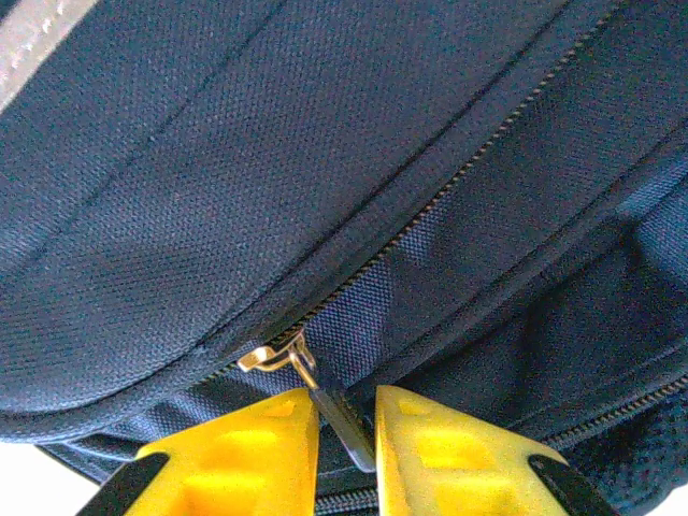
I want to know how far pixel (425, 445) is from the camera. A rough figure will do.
3 in
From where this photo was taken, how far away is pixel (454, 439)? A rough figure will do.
3 in
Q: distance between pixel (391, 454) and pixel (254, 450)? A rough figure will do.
1 in
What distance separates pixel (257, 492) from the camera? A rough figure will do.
2 in
